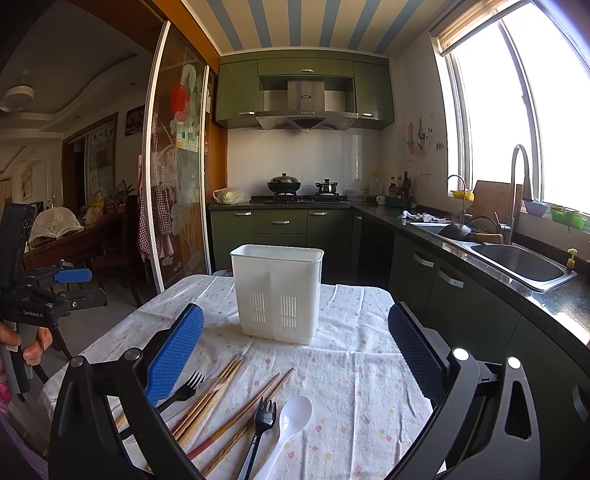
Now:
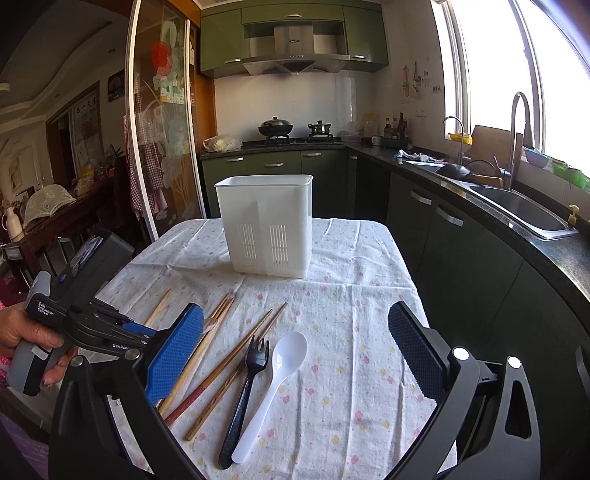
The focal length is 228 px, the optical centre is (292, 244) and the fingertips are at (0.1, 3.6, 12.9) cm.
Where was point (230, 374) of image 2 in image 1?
[239, 430]
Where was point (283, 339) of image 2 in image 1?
[290, 402]
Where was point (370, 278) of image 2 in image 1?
[373, 346]
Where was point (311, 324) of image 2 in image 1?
[316, 388]
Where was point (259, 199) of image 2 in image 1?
[272, 271]
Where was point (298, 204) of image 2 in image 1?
[309, 279]
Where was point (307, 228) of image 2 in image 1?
[316, 300]
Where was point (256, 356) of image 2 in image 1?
[263, 416]
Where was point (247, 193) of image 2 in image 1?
[261, 264]
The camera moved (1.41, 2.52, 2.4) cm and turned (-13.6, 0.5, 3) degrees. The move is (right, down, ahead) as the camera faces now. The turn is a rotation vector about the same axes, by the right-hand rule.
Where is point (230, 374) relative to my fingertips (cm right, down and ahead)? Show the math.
Same point in image 1: (239, 430)
Lens distortion: too large to triangulate
Depth ≈ 22.1 cm
Right of the camera ≈ -7.0 cm
Down from the camera ≈ 14.7 cm
Offset = (right, down, depth) − fingertips = (-7.0, 14.7, 22.1) − (0.1, 3.6, 12.9) = (-7.1, 11.1, 9.2) cm
Would the fingertips close on that exact spot? no
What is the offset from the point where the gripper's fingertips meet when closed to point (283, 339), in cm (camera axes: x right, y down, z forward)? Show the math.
Same point in image 1: (290, 402)
Lens distortion: too large to triangulate
Depth ≈ 25.8 cm
Right of the camera ≈ -1.1 cm
Down from the camera ≈ 11.5 cm
Offset = (right, down, depth) − fingertips = (-1.1, 11.5, 25.8) − (0.1, 3.6, 12.9) = (-1.2, 7.9, 12.9) cm
Would the fingertips close on that exact spot? no
